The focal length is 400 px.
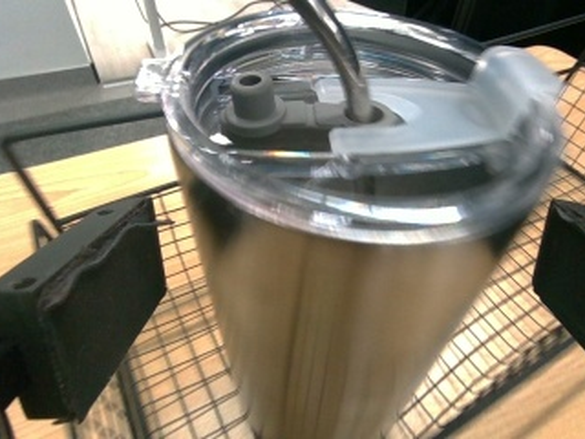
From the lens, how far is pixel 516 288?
24.3cm

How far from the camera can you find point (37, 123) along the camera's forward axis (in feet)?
4.486

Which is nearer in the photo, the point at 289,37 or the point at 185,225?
the point at 289,37

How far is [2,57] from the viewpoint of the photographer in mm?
1389

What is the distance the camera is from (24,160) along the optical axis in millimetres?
1235

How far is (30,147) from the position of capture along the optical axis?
1.274 metres

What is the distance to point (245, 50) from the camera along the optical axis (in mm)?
100

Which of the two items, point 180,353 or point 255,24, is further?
point 180,353

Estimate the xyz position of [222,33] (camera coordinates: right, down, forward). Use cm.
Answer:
(-1.7, -4.6, 9.9)

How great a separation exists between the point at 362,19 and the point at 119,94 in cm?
158.7

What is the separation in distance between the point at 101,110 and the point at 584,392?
1555mm

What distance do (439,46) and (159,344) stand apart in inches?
7.65

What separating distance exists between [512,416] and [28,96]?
5.697ft

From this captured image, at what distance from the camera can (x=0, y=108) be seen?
1.416 metres

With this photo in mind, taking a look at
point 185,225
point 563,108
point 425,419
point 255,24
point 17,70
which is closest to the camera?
point 255,24

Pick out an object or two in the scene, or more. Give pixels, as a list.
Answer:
- steel tumbler (339,275)
- metal straw (333,50)
- clear lid (430,112)

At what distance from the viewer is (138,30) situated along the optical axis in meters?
1.593

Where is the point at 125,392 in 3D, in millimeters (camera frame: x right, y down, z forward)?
(-82, 85, 200)
